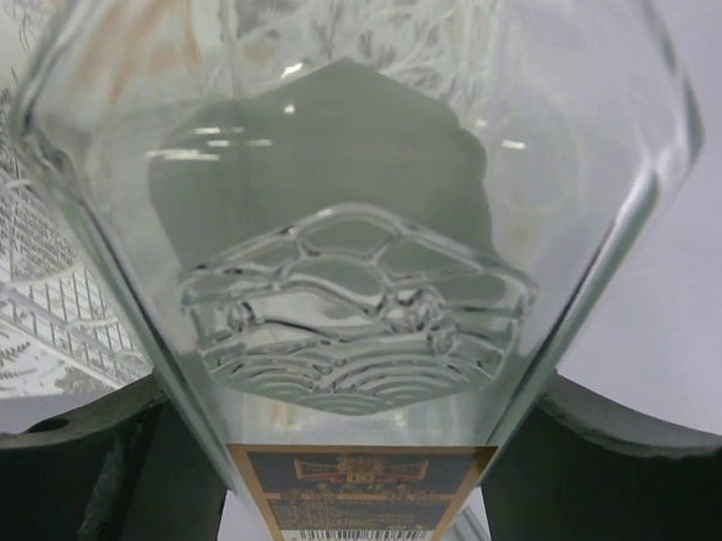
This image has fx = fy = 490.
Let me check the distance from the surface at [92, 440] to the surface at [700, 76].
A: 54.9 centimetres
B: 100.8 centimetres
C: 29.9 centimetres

A: 54.9 centimetres

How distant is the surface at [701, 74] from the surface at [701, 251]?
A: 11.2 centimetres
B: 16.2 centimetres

B: 16.2 centimetres

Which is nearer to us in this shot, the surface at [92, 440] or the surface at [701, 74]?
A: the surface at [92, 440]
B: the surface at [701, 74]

A: the surface at [92, 440]

